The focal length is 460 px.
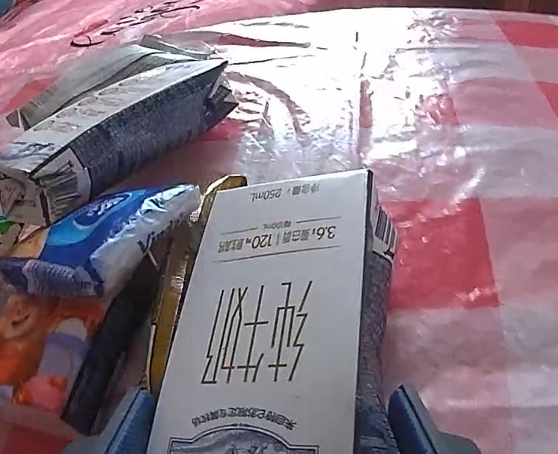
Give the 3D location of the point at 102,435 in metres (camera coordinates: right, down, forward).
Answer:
(-0.038, 0.044, 0.087)

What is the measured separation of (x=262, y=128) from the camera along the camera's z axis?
0.25m

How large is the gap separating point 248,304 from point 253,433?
34 mm

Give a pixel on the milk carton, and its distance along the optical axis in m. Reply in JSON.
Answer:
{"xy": [264, 382], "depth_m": 0.102}

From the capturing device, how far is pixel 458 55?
277 millimetres

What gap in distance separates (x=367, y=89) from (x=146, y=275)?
176 mm

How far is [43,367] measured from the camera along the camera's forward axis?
0.13 meters

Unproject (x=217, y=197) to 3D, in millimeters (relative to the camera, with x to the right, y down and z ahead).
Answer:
(-20, -10, 149)

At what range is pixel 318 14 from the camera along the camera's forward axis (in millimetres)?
373

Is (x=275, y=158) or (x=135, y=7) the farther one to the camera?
(x=135, y=7)

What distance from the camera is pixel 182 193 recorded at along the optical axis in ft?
0.53

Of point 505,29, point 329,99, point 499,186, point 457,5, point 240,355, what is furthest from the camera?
point 457,5

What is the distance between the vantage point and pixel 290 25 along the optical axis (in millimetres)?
363

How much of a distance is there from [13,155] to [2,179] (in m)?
0.01

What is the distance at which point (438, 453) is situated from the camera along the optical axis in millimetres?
79

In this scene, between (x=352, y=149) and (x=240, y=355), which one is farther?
(x=352, y=149)

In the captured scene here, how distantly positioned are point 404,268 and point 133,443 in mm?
109

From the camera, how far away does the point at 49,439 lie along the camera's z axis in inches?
5.33
